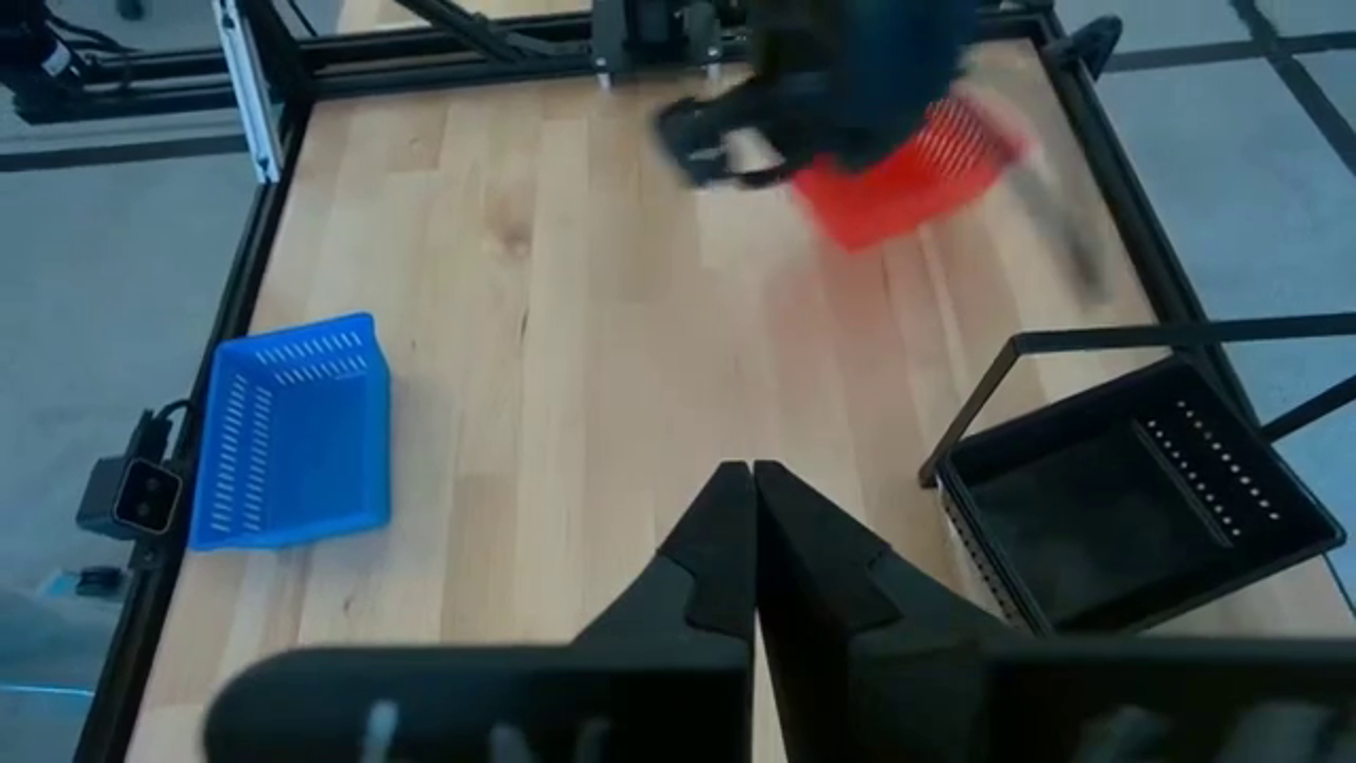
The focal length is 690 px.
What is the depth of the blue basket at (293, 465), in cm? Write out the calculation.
True size ≈ 15.3 cm
Opposite edges: (289, 329), (289, 543)
Size in pixels = 543 − 329 = 214 px
Distance from the camera = focal length × true size / size in pixels = 690 × 15.3 / 214 = 49.3 cm
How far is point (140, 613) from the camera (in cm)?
45.1
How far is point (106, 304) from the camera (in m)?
1.653
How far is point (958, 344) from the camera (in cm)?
51.3
